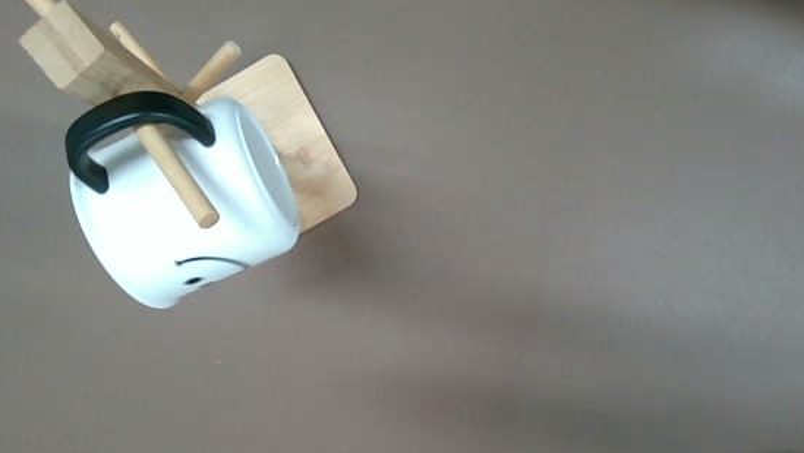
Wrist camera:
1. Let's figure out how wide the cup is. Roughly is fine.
about 10 centimeters
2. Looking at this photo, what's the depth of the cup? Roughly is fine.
about 27 centimeters
